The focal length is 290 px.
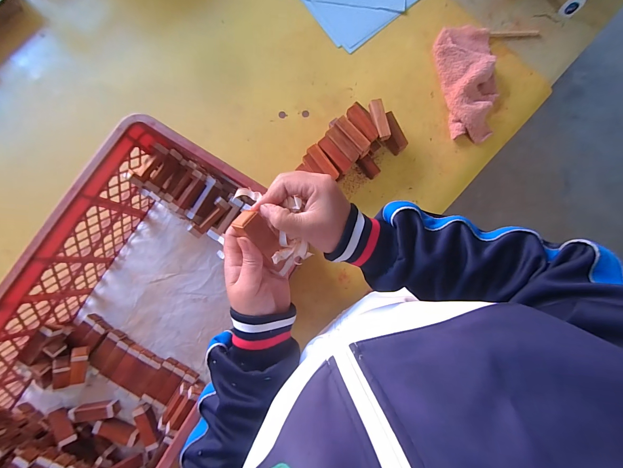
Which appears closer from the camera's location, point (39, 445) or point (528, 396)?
point (528, 396)

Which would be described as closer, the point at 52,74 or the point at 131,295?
the point at 131,295

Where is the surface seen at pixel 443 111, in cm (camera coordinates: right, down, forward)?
(28.9, -26.7, 63.0)

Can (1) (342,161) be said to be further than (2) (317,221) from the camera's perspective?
Yes

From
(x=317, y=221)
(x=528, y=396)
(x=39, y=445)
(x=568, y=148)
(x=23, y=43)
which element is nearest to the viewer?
(x=528, y=396)

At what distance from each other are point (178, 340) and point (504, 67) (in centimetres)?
90.7

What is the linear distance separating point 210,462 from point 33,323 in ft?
1.34

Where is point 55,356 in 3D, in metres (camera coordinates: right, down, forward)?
(-0.433, 0.207, 0.495)

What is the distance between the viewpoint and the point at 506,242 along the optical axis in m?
0.28

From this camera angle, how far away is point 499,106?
25.14 inches

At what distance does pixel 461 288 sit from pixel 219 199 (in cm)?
37.9

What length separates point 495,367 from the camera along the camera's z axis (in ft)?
0.58

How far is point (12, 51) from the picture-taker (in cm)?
61.8

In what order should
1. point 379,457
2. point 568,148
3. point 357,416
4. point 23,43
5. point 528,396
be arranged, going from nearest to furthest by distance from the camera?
point 528,396, point 379,457, point 357,416, point 23,43, point 568,148

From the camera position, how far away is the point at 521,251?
0.28m

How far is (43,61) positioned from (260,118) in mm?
469

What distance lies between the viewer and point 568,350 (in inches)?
6.37

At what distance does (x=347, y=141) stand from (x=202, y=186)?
277 mm

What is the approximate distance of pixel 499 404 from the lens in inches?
6.44

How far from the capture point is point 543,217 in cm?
140.0

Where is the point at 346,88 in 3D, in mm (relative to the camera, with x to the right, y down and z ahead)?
(77, -317, 634)

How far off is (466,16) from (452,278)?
0.68 meters

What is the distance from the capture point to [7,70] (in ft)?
2.04
